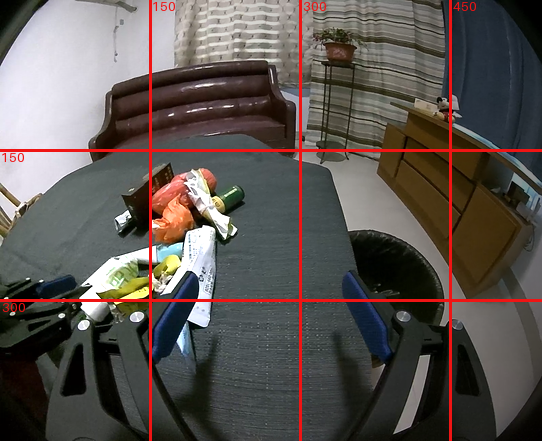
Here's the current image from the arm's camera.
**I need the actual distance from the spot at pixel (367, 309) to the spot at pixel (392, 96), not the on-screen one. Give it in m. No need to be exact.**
They're about 2.01 m apart.

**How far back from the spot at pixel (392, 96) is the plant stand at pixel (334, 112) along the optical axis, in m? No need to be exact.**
The gap is 0.37 m.

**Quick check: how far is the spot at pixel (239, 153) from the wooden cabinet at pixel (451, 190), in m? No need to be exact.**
About 1.05 m apart.

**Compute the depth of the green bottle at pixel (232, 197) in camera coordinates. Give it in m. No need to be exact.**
Looks like 0.25 m.

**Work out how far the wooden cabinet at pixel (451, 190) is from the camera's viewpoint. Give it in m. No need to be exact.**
Roughly 0.78 m.

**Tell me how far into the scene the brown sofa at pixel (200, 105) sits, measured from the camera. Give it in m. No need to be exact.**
1.75 m or so.

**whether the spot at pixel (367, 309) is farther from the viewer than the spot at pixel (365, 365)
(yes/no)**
No

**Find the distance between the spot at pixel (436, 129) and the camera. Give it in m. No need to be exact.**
The depth is 0.79 m.

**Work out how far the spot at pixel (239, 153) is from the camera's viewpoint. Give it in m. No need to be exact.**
Depth: 0.45 m.

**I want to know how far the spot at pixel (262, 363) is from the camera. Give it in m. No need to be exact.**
I'd estimate 0.11 m.

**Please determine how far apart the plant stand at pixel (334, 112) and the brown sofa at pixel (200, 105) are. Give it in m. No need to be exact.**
roughly 1.30 m

